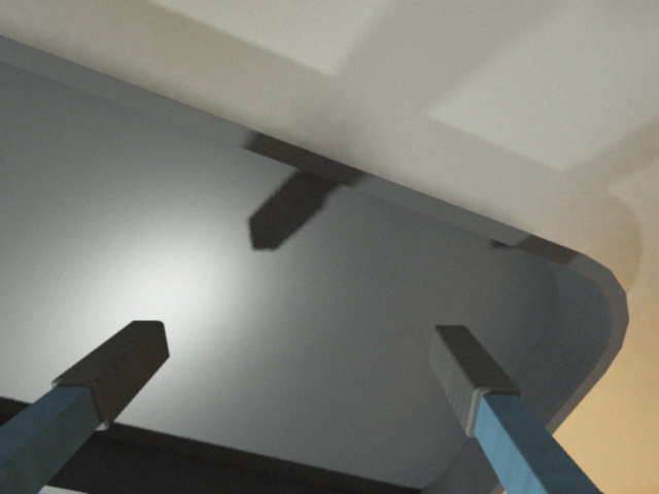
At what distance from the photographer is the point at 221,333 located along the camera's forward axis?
0.13m

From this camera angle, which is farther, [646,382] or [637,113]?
[646,382]

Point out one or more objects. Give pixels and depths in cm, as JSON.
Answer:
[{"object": "tray", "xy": [265, 298], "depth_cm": 12.4}]

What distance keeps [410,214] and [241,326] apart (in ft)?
0.31

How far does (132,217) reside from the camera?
11.1 centimetres

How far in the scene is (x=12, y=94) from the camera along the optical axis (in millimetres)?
96

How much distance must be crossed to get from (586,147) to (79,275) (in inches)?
8.66

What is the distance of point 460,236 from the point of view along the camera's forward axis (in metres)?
0.12

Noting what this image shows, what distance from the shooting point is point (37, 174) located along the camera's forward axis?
0.343 ft

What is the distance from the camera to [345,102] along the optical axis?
0.332ft

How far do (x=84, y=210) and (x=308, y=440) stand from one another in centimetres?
16.0

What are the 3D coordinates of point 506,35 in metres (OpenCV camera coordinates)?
(0.063, -0.075, 0.095)

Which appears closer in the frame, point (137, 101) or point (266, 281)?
point (137, 101)

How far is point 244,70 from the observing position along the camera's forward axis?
0.320 feet

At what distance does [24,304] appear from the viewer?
123 mm

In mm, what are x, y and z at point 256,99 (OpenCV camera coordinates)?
(-27, -55, 100)

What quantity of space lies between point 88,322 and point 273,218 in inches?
4.06

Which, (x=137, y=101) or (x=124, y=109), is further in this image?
(x=124, y=109)
